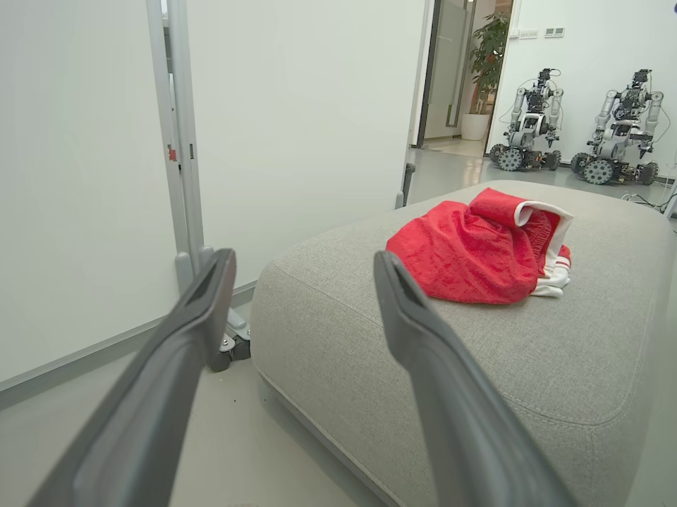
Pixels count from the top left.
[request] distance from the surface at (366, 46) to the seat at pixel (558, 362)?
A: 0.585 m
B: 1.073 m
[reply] B
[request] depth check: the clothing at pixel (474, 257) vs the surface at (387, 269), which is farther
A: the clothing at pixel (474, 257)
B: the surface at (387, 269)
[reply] A
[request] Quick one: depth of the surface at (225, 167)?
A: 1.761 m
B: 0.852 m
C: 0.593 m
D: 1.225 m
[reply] B
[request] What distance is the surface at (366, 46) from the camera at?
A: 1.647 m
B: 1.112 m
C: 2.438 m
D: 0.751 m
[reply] B
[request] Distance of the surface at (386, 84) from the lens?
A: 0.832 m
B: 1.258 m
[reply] B
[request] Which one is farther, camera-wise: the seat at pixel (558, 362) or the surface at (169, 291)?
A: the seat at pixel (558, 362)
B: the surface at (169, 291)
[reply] B
